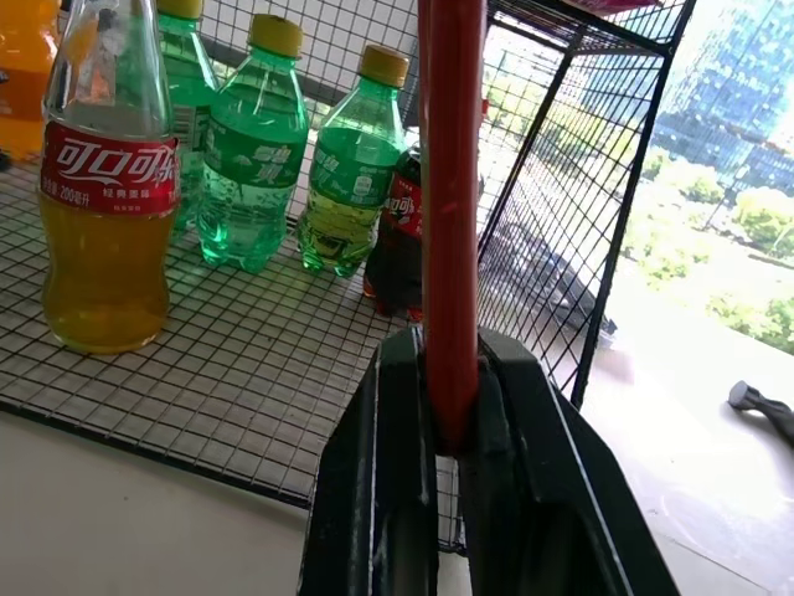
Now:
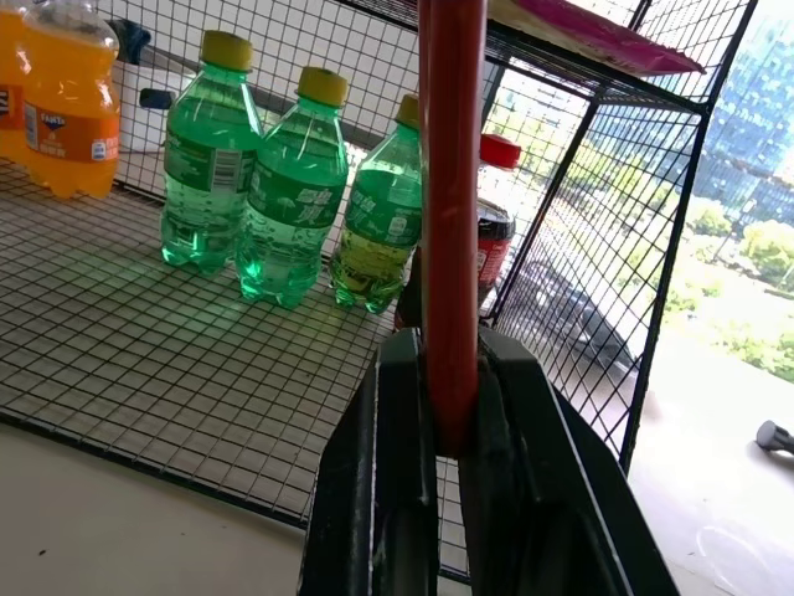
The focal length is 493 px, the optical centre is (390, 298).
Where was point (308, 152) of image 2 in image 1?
[264, 107]
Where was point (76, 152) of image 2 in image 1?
[24, 110]
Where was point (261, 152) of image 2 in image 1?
[215, 107]
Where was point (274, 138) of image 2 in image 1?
[228, 92]
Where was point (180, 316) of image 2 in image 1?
hidden
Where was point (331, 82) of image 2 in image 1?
[286, 31]
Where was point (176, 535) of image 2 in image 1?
[115, 501]
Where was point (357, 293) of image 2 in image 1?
[327, 257]
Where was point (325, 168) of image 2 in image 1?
[283, 124]
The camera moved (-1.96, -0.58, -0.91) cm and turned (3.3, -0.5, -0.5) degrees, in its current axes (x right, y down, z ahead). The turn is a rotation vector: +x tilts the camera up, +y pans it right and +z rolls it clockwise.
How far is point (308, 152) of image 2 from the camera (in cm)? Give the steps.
Same point in image 1: (264, 107)
Lens distortion: small
Without the rotation = (264, 107) rotated by (-3.3, 0.5, 0.5) degrees = (273, 138)
Disparity in x = 273 − 308 = -35 px
Pixels from centre = 273 − 390 = -117 px
Depth = (focal length × move right − pixels from centre × move ahead) ÷ disparity = (493 × (-1.96) − (-117) × (-0.91)) ÷ (-35) = (-966.28 − 106.47) ÷ (-35) = -1072.75 ÷ (-35) = 30.6 cm
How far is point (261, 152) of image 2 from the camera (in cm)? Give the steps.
Same point in image 1: (215, 107)
Lens distortion: small
Without the rotation = (215, 107) rotated by (-3.3, 0.5, 0.5) degrees = (225, 138)
Disparity in x = 225 − 261 = -36 px
Pixels from centre = 225 − 390 = -165 px
Depth = (focal length × move right − pixels from centre × move ahead) ÷ disparity = (493 × (-1.96) − (-165) × (-0.91)) ÷ (-36) = (-966.28 − 150.15) ÷ (-36) = -1116.43 ÷ (-36) = 31.0 cm
